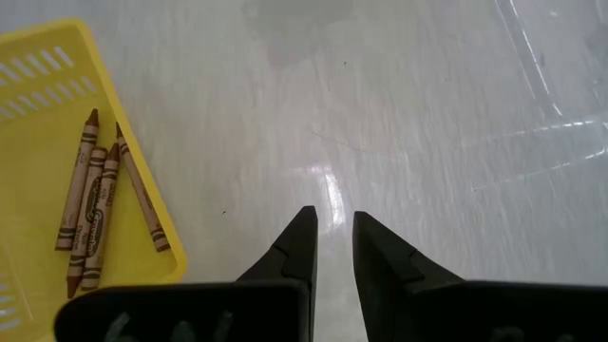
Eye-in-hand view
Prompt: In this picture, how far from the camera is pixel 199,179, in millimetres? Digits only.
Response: 215

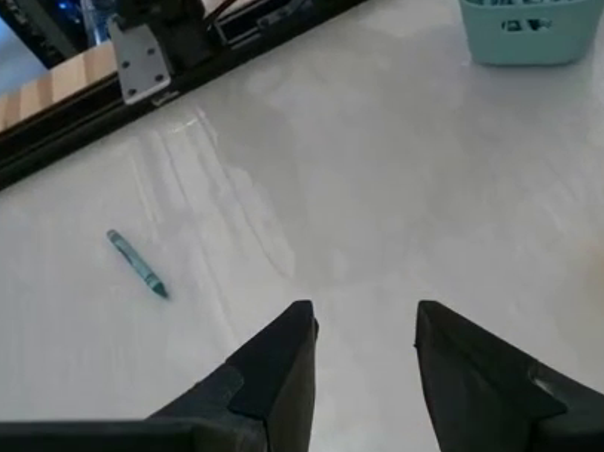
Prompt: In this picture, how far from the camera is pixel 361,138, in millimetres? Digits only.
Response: 390

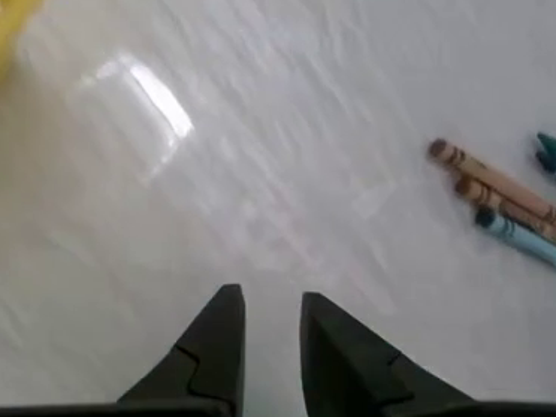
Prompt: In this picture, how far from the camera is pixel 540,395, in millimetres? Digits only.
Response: 231

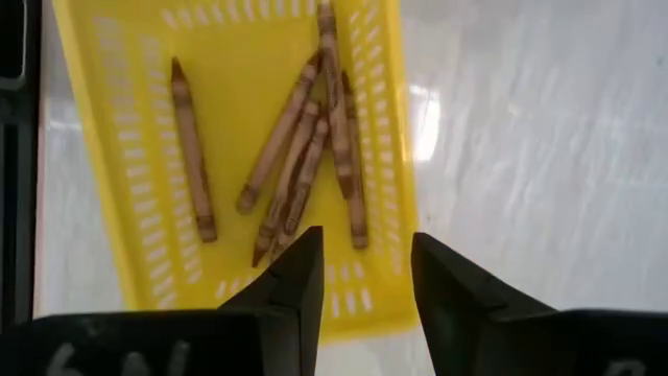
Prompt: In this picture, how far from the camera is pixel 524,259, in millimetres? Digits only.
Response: 199

